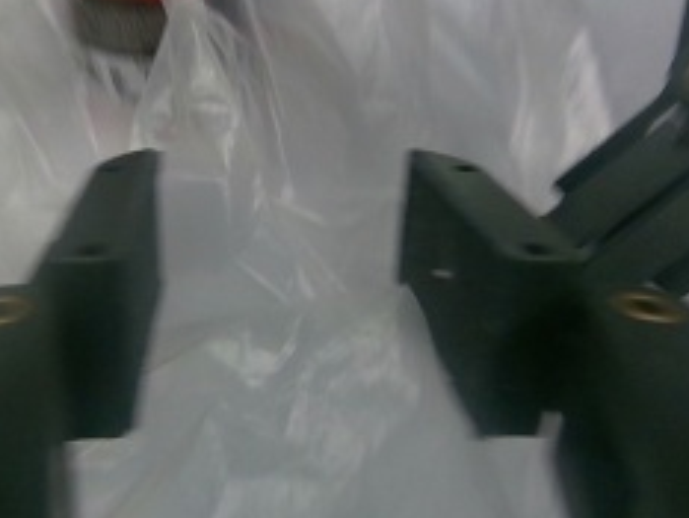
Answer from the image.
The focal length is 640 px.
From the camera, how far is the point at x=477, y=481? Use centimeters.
16 centimeters
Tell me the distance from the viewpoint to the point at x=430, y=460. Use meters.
0.16 meters
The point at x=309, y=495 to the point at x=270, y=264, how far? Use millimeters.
58 millimeters
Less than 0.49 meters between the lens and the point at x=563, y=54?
Yes
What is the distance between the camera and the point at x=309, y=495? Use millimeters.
153 millimeters
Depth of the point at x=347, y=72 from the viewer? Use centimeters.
20 centimeters
